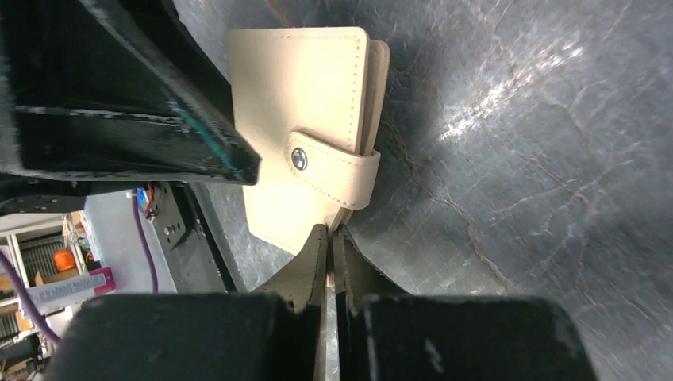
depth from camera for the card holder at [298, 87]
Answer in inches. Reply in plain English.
Relative to the camera, the card holder at [298, 87] sits at a depth of 5.5 inches.
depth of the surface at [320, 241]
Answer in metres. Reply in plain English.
From where the picture was taken, the surface at [320, 241] is about 0.119 metres away.
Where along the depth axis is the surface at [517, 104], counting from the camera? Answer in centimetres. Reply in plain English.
The distance from the camera to the surface at [517, 104] is 11.9 centimetres.
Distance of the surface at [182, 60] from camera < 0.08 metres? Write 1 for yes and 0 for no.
0
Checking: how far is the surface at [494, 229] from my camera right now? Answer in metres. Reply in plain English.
Looking through the camera, the surface at [494, 229] is about 0.132 metres away.
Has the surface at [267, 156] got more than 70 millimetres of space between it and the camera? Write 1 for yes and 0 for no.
1
